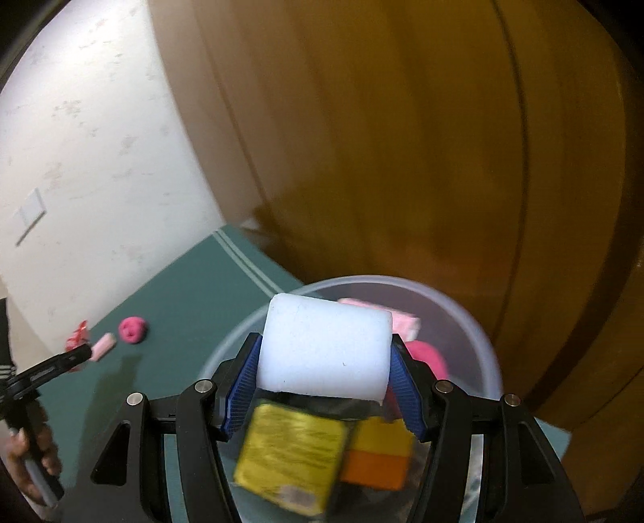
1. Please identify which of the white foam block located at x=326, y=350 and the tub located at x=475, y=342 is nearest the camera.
the white foam block
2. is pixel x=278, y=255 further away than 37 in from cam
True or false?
false
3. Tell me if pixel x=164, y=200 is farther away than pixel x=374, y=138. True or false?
true
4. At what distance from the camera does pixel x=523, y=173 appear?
3.1 in
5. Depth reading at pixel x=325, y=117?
5.9 in
